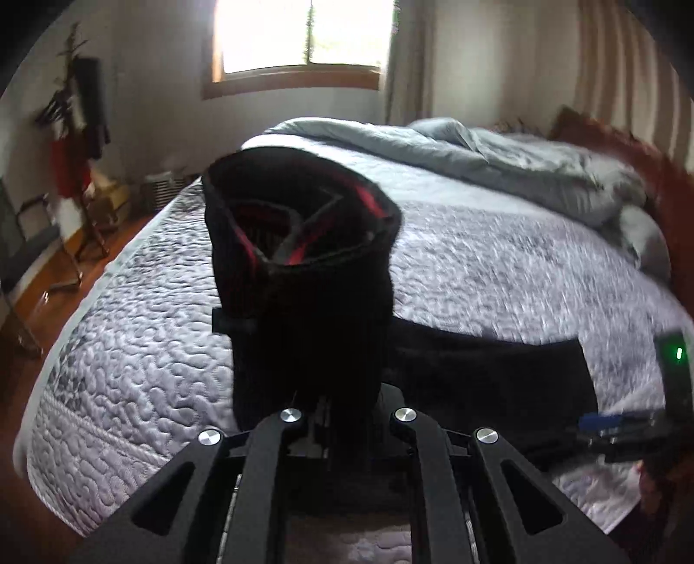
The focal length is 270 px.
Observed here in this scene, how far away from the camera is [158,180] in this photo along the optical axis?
60.11 inches

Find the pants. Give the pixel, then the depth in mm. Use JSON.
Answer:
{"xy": [498, 372], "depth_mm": 262}

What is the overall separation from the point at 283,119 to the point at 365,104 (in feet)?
2.068

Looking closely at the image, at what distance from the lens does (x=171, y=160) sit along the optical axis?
64.98 inches

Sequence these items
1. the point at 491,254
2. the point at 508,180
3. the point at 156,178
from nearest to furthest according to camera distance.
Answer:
the point at 491,254, the point at 508,180, the point at 156,178

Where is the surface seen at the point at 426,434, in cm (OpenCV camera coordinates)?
(2.4, 4.2, 6.9)

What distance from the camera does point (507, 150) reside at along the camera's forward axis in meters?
0.863

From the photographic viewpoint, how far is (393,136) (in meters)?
1.040

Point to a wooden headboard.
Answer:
(628, 147)

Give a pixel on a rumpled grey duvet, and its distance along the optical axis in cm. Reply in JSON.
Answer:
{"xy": [520, 160], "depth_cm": 80.0}

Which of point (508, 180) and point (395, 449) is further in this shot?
point (508, 180)

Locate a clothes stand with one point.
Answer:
(78, 129)

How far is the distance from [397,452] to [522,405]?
26.0cm

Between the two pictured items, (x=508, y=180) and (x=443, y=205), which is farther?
(x=508, y=180)

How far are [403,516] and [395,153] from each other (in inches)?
46.76

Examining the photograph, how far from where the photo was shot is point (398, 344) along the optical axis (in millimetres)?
285

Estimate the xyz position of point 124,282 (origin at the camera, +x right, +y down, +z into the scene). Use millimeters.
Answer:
(-388, -21, 344)

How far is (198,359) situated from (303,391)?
21.9 cm

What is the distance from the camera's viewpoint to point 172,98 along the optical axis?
1.342 m

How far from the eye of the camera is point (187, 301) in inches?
12.76

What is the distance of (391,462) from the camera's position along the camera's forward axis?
0.219ft
